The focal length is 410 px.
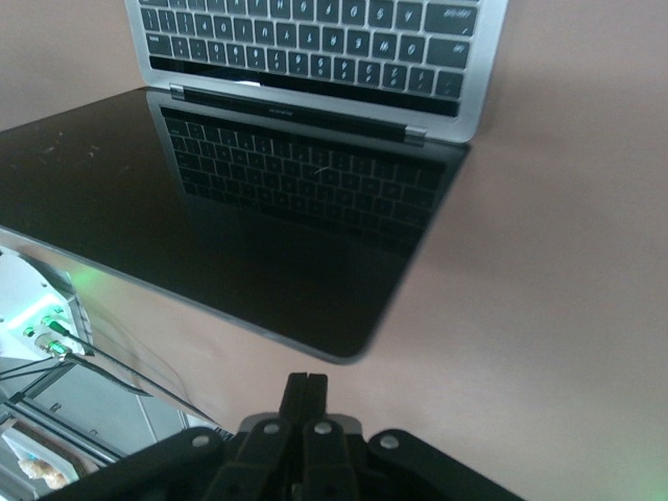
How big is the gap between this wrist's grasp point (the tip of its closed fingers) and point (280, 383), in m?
0.406

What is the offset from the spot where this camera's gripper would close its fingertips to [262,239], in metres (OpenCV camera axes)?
(-0.023, -0.065, 0.020)

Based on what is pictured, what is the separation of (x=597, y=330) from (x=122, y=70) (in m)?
0.474

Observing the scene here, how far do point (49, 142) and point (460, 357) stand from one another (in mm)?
373

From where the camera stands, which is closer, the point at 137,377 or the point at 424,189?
the point at 424,189

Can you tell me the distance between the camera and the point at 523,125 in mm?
263

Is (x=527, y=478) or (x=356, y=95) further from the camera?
(x=527, y=478)

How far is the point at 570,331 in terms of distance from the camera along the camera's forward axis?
324 millimetres

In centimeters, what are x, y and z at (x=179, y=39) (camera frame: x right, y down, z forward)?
(-12.9, -17.4, 32.7)

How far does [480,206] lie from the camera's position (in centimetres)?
30.3

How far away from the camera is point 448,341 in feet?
1.261

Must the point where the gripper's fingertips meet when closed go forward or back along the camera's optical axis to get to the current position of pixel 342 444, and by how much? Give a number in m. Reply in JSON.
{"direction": "back", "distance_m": 0.054}

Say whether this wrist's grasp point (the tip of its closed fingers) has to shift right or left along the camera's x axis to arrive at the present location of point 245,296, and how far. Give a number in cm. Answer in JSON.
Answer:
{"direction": "left", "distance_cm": 2.4}

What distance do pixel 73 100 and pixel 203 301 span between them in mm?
406

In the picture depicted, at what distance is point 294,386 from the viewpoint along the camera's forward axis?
0.146 m

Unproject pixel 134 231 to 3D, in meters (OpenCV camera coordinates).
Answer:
(-0.093, -0.010, 0.185)

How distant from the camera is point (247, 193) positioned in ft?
0.708

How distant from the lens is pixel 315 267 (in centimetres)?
16.9

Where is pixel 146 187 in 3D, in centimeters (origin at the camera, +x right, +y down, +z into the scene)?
(-10.2, -3.5, 21.6)

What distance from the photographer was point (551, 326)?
329mm

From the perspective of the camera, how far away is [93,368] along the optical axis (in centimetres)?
69.7

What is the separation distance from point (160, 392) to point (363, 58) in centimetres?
69.2

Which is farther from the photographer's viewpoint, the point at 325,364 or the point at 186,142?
the point at 325,364

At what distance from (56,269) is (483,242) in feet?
2.212

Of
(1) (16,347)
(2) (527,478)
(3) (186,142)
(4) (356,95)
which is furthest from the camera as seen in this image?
(1) (16,347)

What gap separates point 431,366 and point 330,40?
31.2cm

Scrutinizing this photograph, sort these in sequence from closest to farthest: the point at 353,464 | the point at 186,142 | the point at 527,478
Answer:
the point at 353,464 < the point at 186,142 < the point at 527,478
